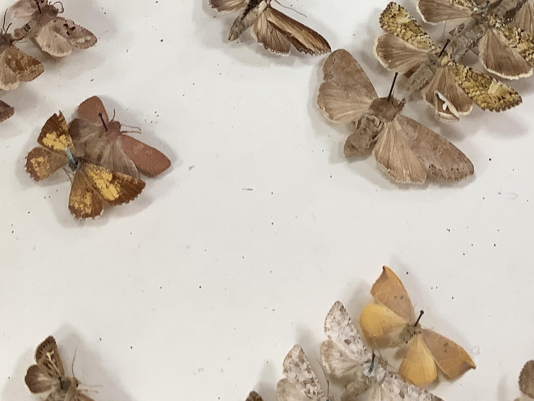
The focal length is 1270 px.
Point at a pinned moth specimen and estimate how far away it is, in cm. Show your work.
Pixel: (385, 127)
Endpoints: (323, 74), (454, 180)
Size in pixels = sqrt((454 - 323)**2 + (180 - 74)**2) = 169 px
Actual size ~ 4.3 cm
Depth = focal length * actual size / size in pixels = 1270 * 4.3 / 169 = 32.3 cm
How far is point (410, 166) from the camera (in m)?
0.319
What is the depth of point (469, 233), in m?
0.318
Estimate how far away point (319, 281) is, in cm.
31.1
